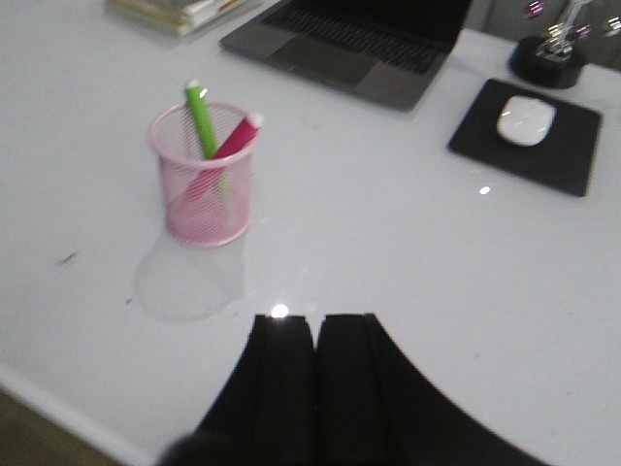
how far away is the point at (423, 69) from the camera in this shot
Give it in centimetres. 69.9 cm
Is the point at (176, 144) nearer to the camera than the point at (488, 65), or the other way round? The point at (176, 144)
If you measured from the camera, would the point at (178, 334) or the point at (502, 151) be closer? The point at (178, 334)
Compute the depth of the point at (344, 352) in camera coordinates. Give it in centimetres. 10.1 cm
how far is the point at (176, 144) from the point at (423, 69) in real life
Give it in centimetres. 42.0 cm
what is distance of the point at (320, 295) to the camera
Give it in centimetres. 41.6 cm
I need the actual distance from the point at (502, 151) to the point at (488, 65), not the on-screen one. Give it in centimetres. 22.8 cm
